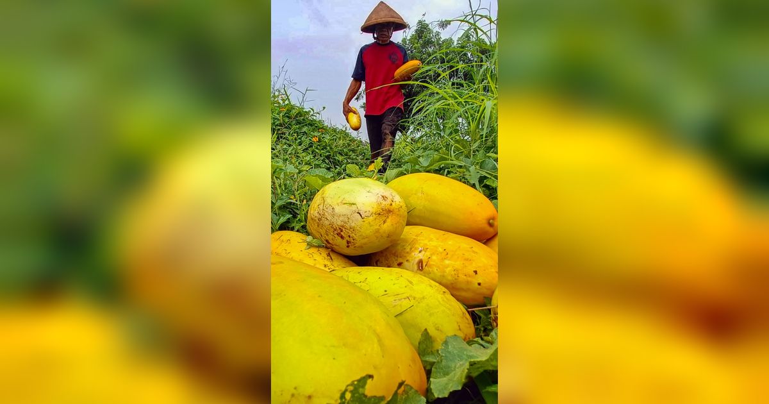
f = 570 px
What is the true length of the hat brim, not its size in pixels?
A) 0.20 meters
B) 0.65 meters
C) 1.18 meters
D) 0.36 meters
D
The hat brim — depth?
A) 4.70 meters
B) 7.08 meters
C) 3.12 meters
A
